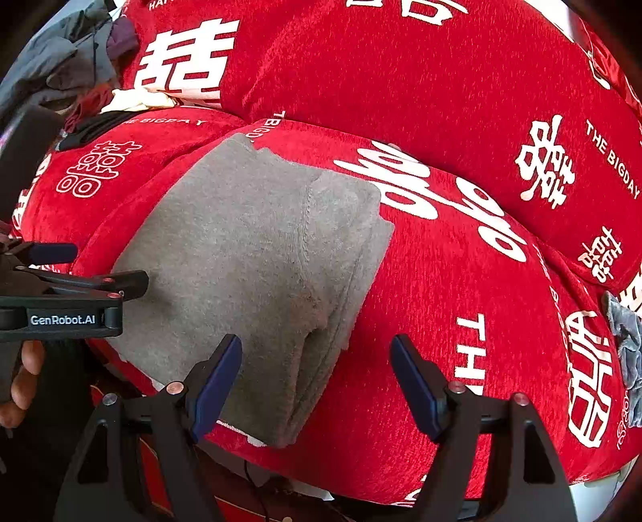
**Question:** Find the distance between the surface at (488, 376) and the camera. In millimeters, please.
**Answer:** 184 mm

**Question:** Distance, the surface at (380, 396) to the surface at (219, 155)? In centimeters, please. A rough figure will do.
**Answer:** 30 cm

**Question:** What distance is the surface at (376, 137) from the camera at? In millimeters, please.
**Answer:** 422 mm

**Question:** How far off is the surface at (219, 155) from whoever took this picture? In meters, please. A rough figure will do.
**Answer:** 0.26 m

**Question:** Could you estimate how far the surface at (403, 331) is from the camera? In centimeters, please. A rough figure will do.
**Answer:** 21 cm

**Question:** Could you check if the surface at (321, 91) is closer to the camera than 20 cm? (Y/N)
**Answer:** N

